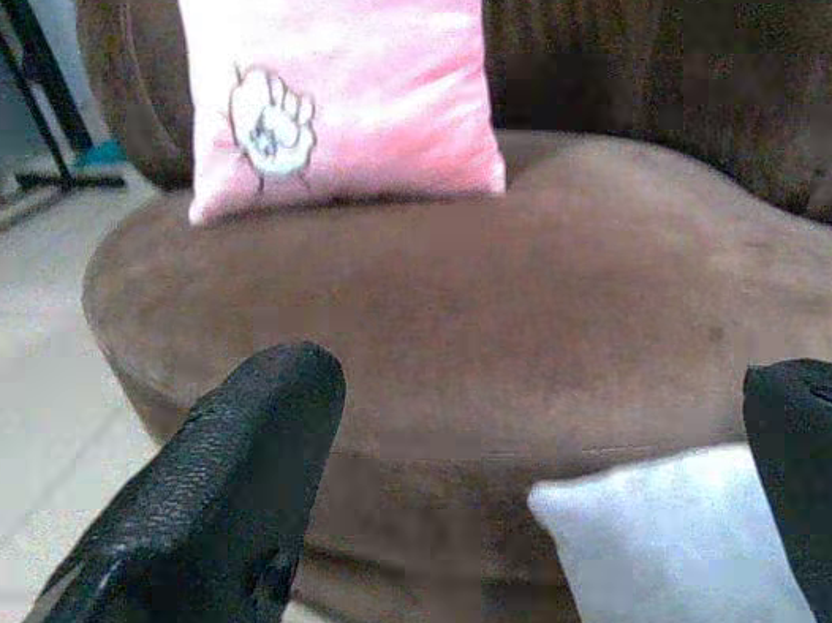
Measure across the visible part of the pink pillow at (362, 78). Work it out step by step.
Physical size ≈ 24.2 cm
Edges: (192, 88), (483, 71)
Size in the image = √((483 - 192)² + (88 - 71)²) = 291 px
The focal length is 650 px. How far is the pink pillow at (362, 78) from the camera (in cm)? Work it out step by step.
Distance from the camera = focal length × physical size / size in the image = 650 × 24.2 / 291 = 54.1 cm
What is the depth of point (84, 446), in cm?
92.7
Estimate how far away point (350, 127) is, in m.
0.515
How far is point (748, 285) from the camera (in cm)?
46.1
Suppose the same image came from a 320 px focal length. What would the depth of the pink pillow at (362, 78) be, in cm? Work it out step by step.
Distance from the camera = focal length × physical size / size in the image = 320 × 24.2 / 291 = 26.6 cm
